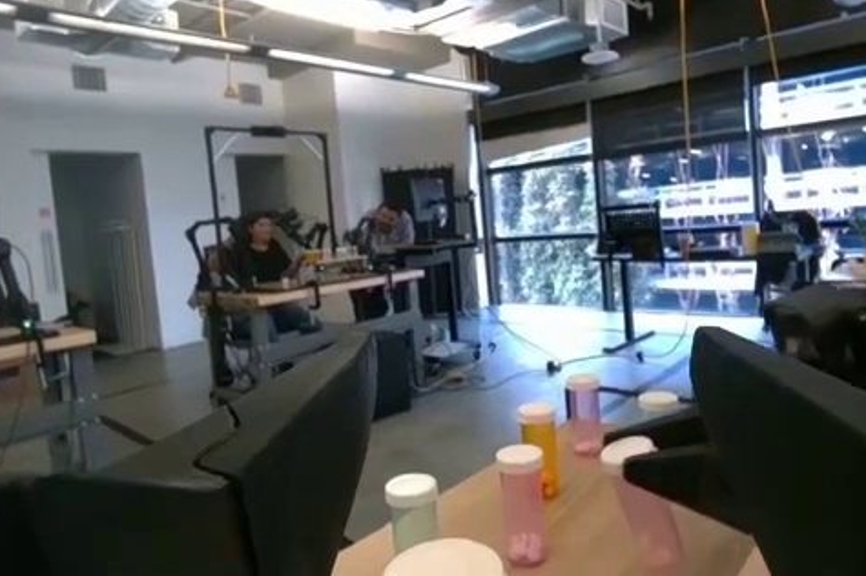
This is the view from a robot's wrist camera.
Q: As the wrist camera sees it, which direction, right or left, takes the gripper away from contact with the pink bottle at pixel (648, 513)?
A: Left.
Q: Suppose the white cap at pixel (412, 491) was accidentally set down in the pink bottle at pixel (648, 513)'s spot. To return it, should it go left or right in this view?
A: Left.
